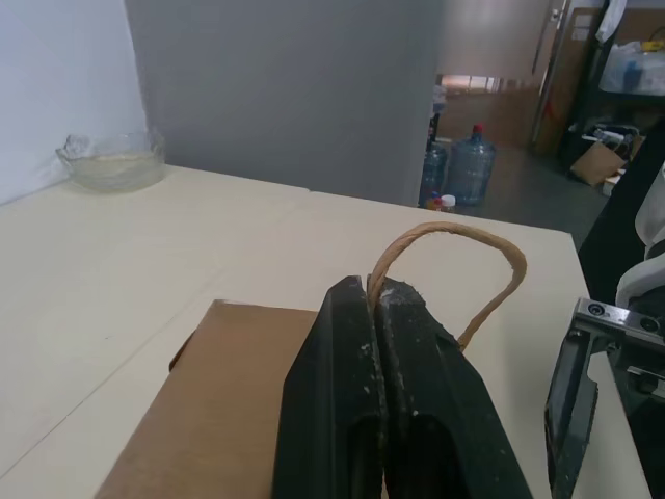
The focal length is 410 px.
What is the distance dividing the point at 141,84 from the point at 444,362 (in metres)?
0.873

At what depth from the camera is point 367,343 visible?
6.6 centimetres

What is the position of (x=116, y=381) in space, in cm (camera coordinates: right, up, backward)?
(-17.0, -10.2, -32.1)

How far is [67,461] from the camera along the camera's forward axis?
263mm

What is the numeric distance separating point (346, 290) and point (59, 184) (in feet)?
2.460

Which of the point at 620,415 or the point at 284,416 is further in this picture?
the point at 620,415

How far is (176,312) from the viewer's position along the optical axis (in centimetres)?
39.3

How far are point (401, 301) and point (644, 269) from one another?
0.192 m

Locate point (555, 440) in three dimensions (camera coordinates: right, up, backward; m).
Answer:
(0.083, -0.070, -0.151)

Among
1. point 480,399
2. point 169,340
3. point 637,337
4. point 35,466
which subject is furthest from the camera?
point 169,340

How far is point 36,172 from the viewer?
0.641m

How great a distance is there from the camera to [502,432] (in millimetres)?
58

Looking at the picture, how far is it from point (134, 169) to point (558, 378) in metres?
0.657

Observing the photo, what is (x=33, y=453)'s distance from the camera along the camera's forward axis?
0.268m

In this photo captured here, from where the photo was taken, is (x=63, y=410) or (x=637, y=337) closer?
(x=637, y=337)

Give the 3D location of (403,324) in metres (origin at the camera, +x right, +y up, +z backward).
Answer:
(0.012, -0.013, -0.071)

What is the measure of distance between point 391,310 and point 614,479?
27.8 cm

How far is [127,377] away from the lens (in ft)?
1.060

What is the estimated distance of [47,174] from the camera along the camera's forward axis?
25.79 inches

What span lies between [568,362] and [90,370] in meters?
0.339

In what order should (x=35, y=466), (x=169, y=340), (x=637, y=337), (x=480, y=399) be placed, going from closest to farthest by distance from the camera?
(x=480, y=399) → (x=637, y=337) → (x=35, y=466) → (x=169, y=340)

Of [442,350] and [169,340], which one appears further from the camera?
[169,340]

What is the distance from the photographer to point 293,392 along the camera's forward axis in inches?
2.51
